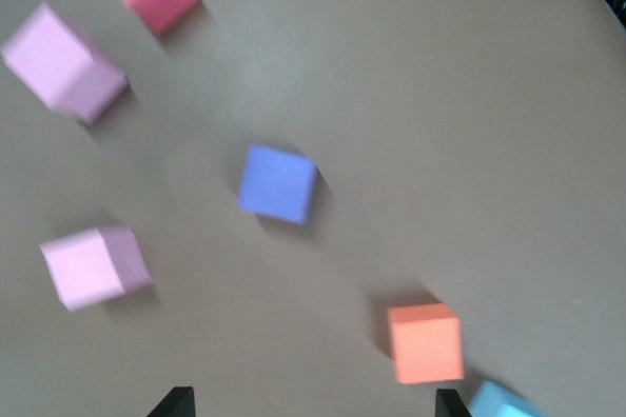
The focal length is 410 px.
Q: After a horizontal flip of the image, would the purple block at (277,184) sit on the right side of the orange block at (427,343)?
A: yes
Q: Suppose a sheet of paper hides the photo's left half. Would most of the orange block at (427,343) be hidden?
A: no
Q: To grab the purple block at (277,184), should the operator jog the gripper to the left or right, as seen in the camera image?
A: left
